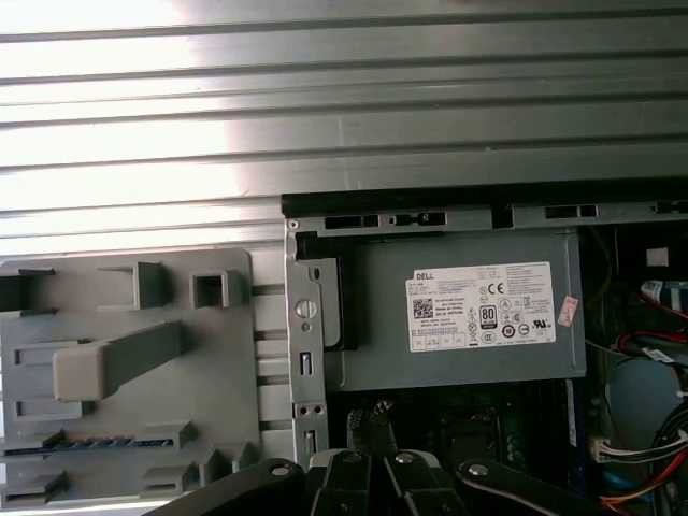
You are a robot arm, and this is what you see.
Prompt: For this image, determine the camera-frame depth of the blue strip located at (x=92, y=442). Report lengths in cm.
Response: 35.6

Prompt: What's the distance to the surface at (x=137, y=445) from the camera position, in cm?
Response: 34.7

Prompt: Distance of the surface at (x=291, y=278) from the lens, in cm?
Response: 20.7

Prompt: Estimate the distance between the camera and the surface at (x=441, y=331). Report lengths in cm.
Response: 22.1

